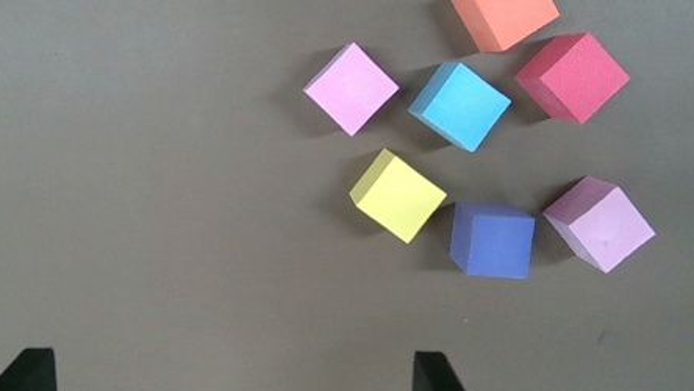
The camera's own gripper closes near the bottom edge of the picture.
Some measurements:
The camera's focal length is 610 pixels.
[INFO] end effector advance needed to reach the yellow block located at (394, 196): 40.7 cm
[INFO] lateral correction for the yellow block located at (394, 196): right
